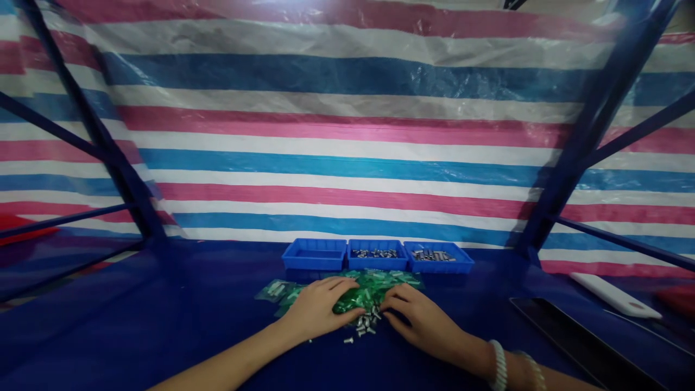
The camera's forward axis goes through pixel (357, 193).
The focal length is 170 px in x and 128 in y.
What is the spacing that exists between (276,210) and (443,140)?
0.56 meters

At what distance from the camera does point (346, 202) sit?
0.56 meters

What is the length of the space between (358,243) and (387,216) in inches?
5.67

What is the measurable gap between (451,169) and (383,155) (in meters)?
0.20

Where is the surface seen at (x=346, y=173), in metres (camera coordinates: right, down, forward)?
(-0.032, -0.079, 0.516)

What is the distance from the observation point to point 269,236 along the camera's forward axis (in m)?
0.59

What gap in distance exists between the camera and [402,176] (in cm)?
51.3

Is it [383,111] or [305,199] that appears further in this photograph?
[305,199]

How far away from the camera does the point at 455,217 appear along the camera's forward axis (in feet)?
1.79

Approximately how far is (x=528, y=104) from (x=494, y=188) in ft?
0.88

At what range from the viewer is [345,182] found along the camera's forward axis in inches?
20.50

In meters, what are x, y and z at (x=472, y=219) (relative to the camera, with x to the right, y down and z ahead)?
(0.358, 0.108, 0.539)

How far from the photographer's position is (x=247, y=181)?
50.7cm

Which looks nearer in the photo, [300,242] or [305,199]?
[300,242]

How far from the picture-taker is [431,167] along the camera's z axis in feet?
1.60

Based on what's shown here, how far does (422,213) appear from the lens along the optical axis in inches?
21.78

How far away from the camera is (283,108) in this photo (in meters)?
0.42

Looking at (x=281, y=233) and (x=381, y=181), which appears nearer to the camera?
(x=381, y=181)

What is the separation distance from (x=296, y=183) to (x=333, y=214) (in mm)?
171

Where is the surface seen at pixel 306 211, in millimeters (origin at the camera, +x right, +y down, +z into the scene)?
(-165, 77, 563)

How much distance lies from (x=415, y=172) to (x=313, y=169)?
29.6cm
